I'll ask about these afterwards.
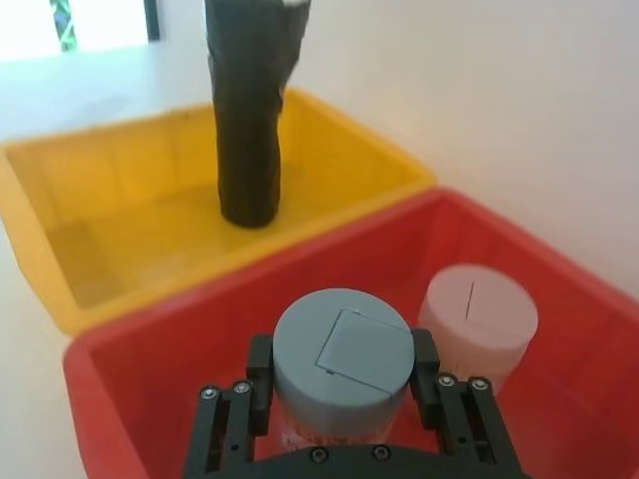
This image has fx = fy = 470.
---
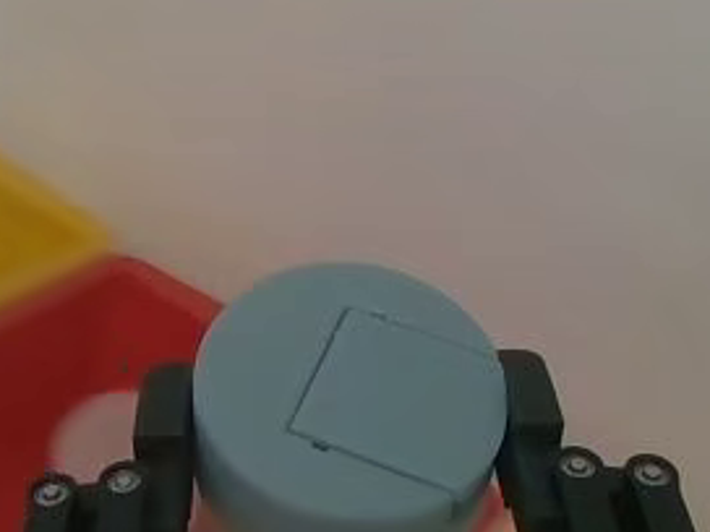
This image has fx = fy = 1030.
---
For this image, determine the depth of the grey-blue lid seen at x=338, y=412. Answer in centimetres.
15.8
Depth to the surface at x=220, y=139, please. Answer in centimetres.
44.4
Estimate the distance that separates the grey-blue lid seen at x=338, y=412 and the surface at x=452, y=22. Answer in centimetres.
22.2
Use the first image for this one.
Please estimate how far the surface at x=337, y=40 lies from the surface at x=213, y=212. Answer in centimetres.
21.4
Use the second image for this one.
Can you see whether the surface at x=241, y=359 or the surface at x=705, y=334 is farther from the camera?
surface at x=705, y=334
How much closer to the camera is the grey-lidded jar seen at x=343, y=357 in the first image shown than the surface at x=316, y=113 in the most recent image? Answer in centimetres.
25.1
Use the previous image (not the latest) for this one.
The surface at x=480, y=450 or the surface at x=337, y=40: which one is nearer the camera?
surface at x=480, y=450
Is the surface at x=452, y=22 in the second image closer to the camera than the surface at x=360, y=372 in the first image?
Nope.
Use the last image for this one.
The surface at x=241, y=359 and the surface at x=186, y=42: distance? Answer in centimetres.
29.8
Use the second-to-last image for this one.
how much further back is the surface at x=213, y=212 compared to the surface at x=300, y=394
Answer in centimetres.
27.5
